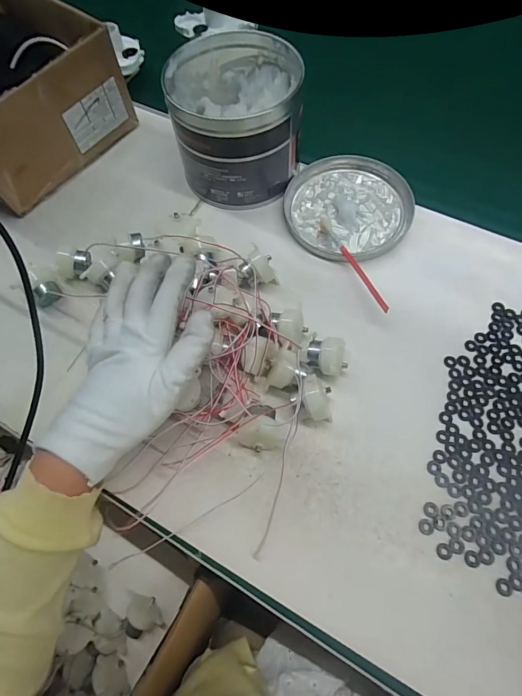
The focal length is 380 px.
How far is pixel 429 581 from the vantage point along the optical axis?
0.267 meters

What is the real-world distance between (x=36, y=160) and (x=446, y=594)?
1.727 ft

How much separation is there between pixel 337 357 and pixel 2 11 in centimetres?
55.4

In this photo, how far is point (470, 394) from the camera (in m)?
0.320

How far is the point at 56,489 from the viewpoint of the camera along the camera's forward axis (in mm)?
250

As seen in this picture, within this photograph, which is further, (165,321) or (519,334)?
(519,334)

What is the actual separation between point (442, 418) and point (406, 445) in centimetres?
3.8

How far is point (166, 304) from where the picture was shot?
29.1 cm

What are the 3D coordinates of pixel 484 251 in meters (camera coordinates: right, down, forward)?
(0.215, -0.093, 0.370)

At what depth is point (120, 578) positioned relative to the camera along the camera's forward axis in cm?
42.0

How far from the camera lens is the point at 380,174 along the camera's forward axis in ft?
1.367

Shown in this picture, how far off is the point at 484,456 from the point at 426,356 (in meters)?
0.090

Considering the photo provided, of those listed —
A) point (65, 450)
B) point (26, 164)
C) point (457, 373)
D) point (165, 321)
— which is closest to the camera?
point (65, 450)

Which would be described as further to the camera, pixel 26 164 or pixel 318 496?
pixel 26 164

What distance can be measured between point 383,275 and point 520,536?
237mm

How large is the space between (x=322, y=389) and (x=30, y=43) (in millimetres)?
503

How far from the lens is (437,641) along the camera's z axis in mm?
253

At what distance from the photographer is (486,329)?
0.342 metres

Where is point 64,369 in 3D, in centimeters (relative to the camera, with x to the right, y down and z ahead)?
(-17.6, 2.0, 34.3)

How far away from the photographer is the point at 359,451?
30.7 centimetres

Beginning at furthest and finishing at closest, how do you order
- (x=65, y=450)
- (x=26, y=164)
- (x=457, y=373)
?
(x=26, y=164)
(x=457, y=373)
(x=65, y=450)

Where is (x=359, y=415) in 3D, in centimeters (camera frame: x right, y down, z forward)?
(8.2, 5.6, 32.0)

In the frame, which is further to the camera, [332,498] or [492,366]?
[492,366]
